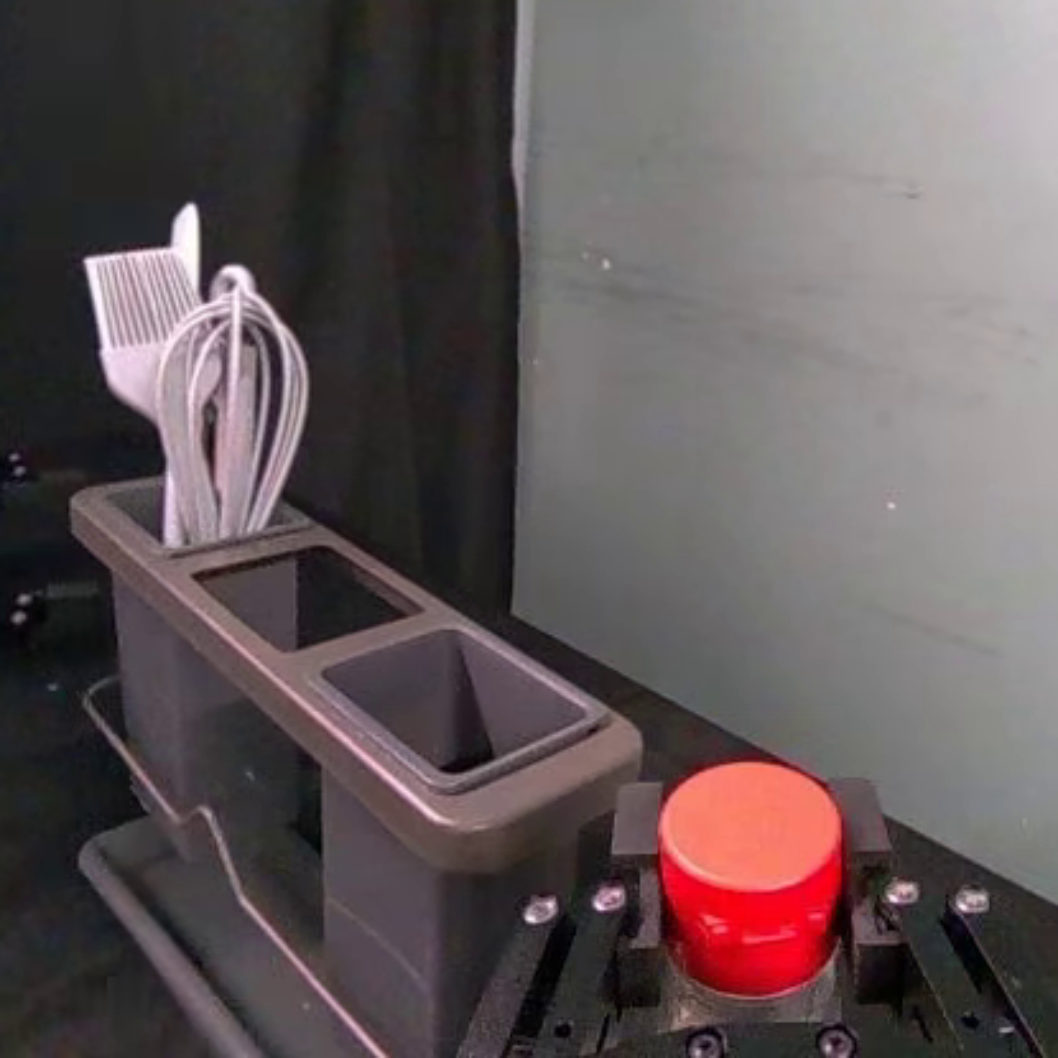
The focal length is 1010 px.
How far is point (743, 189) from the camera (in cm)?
83.4
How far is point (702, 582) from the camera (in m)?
0.940
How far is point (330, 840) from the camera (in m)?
0.269
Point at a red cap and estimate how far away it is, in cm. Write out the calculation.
Location: (750, 878)
Edge pixels: (752, 760), (752, 998)
Size in the image = 998 − 760 = 238 px
Real size ≈ 3.0 cm
Distance = focal length × real size ÷ size in the image = 1010 × 3.0 ÷ 238 = 12.7 cm
